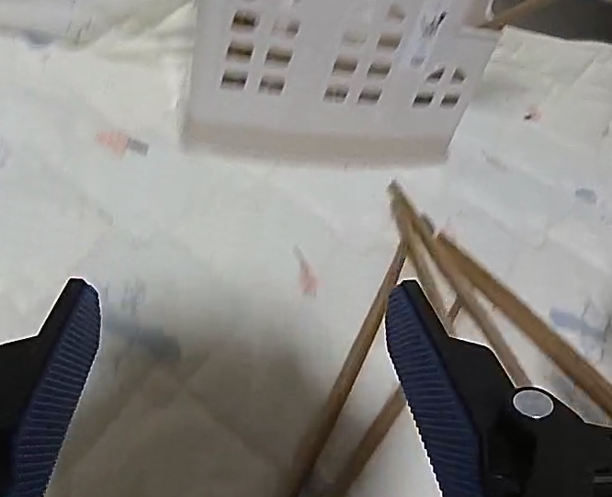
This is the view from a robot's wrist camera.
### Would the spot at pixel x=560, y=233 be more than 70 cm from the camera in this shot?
Nope.

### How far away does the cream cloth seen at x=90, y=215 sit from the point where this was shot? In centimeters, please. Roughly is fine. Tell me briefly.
It's 28 cm away.

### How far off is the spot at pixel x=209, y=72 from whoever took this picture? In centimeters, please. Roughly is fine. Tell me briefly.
The spot at pixel x=209, y=72 sits about 31 cm away.

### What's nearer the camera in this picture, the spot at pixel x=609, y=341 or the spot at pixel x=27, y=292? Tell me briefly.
It's the spot at pixel x=27, y=292.

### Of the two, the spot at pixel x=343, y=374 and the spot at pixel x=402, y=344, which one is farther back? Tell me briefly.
The spot at pixel x=343, y=374 is farther.

